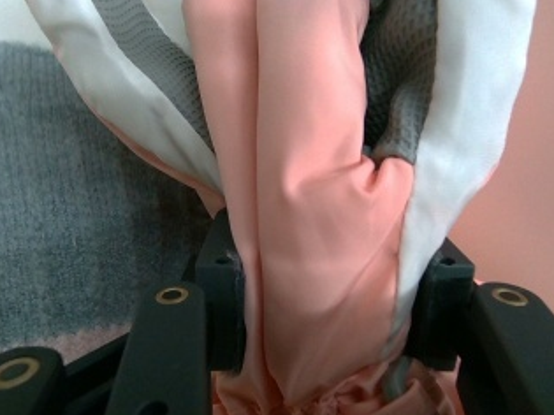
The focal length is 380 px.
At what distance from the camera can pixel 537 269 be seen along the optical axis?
276 millimetres

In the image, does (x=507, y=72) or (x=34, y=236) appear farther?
(x=34, y=236)

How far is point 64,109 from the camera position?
14.5cm

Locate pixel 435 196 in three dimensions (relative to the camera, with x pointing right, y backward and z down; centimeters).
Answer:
(3.0, -7.3, -0.2)

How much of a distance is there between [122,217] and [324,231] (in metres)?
0.107

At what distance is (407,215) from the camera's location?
0.242 ft

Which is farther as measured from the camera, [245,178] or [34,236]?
[34,236]

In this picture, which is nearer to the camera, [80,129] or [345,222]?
[345,222]

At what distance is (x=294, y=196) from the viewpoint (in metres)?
0.070

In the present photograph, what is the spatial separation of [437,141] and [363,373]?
0.161 feet

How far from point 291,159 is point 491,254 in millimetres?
241

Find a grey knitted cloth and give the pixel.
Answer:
[25,245]

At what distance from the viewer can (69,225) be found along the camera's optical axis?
14.3cm

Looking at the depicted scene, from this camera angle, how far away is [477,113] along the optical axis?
0.070m

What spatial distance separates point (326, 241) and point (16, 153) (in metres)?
0.125

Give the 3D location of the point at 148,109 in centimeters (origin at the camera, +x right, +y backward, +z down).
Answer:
(-2.8, -8.5, -2.1)

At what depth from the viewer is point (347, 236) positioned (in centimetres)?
7.0

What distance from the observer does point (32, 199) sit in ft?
0.454
